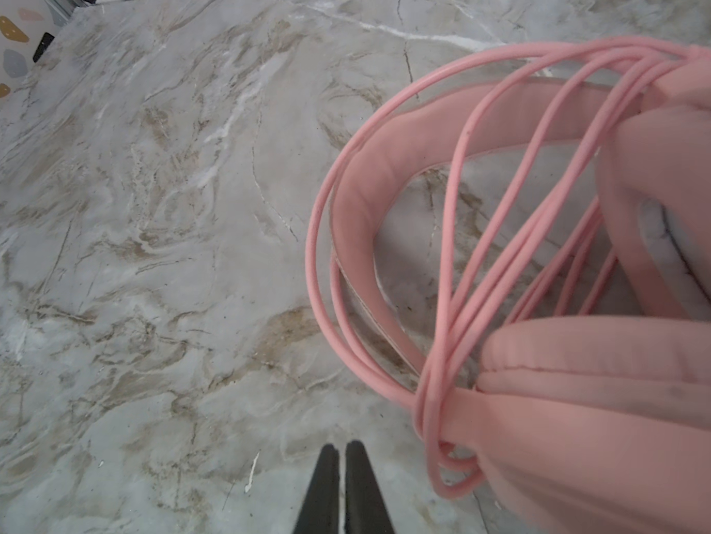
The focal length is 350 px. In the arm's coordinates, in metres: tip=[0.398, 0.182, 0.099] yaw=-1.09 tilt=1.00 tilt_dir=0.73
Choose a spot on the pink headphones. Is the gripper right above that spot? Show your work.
Pink headphones: at (658, 436)
Going straight down, the gripper lands at: (400, 459)
Error right in the image ~ 0.068 m
Error up in the image ~ 0.003 m
Image right, in the arm's axes = (cos(yaw), sin(yaw)) = (cos(-1.09), sin(-1.09)) = (0.462, -0.887)
Image up, in the arm's axes = (-sin(yaw), cos(yaw)) = (0.887, 0.462)
Move = error right * image right + error up * image up = 0.068 * (0.462, -0.887) + 0.003 * (0.887, 0.462) = (0.034, -0.059) m
New position = tip + move = (0.398, 0.182) + (0.034, -0.059) = (0.432, 0.123) m
Distance to move = sqrt(0.034**2 + (-0.059)**2) = 0.068 m
Lined up (within 0.02 m)? 0.068 >= 0.02, so no
